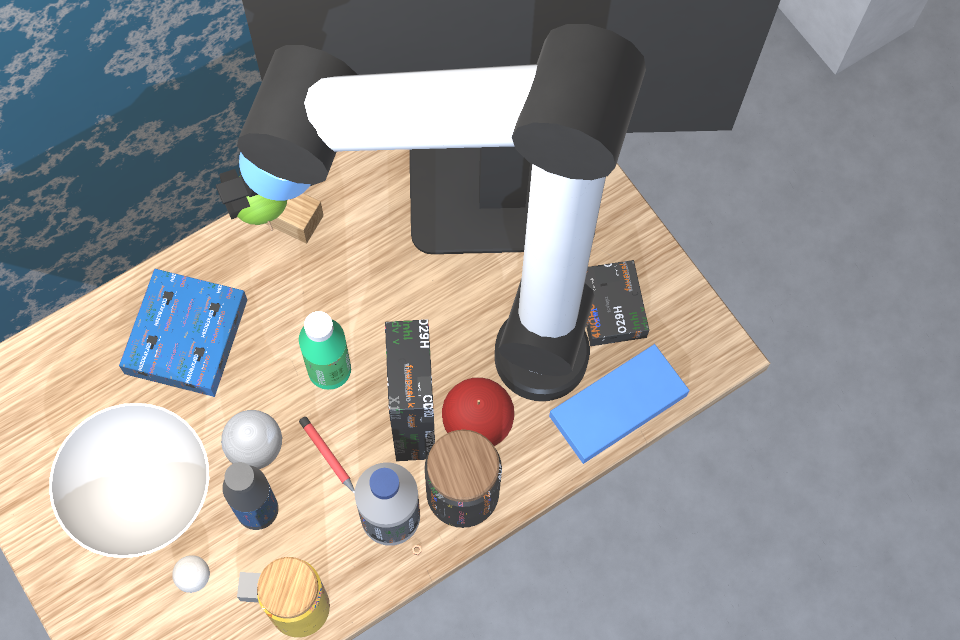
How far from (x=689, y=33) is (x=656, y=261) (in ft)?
1.188

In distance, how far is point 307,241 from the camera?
1.724 meters

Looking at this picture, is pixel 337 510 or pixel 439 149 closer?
pixel 337 510

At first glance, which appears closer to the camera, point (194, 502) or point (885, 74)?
point (194, 502)

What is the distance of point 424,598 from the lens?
2.473m

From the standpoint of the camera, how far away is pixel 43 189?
6.521 feet

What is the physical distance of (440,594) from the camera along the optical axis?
2.475 m

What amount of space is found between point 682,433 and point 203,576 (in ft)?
4.014

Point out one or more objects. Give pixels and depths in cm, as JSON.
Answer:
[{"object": "bottle", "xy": [324, 351], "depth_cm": 155.7}]

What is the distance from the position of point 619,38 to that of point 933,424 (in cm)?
170.2

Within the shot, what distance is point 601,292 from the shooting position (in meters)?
1.681

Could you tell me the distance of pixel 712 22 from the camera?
4.645ft

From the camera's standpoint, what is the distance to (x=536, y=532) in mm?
2516

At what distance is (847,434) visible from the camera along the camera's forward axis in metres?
2.588

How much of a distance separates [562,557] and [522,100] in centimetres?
150.8

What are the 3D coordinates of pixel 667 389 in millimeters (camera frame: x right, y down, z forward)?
(213, 79, 1645)

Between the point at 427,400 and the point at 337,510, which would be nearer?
the point at 427,400

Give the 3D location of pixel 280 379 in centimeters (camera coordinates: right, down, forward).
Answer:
(-22.9, 6.8, 166.6)
